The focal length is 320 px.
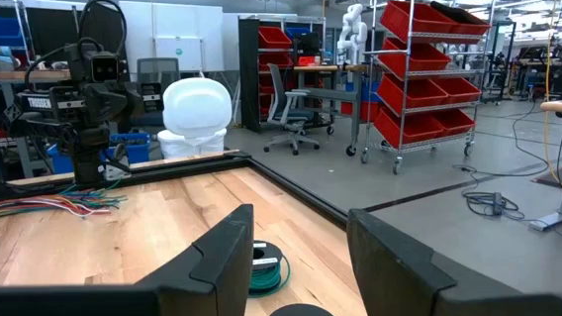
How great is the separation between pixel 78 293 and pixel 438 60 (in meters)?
3.434

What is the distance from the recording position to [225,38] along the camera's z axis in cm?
516.0

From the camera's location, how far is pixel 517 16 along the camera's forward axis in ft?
17.326

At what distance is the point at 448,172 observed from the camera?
306.7 centimetres

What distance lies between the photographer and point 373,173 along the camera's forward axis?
10.009 ft

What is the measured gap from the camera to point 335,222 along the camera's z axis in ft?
1.717

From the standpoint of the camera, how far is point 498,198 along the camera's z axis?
94.34 inches

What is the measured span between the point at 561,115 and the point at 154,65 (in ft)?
12.112

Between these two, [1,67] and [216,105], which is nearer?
[216,105]

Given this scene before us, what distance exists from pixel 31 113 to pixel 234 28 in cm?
490.7

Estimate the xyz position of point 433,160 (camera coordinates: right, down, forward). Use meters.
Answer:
(1.611, 0.033, 3.404)

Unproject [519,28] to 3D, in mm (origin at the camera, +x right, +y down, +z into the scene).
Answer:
(3911, -2122, 5340)

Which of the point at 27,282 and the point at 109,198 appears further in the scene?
the point at 109,198

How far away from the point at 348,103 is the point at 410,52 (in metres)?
1.072

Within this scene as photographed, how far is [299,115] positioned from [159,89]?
3.221 m

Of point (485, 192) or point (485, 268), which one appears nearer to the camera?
point (485, 268)

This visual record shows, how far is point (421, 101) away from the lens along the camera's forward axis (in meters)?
2.990

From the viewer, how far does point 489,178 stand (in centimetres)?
288.3

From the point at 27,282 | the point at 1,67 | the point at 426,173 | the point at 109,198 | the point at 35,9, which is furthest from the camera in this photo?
the point at 35,9

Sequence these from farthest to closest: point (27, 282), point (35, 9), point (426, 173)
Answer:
point (35, 9) > point (426, 173) > point (27, 282)

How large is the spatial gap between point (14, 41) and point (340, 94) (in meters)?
3.500

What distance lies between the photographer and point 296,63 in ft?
14.005

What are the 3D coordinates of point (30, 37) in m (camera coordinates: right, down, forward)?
(-2.792, -1.343, 3.471)
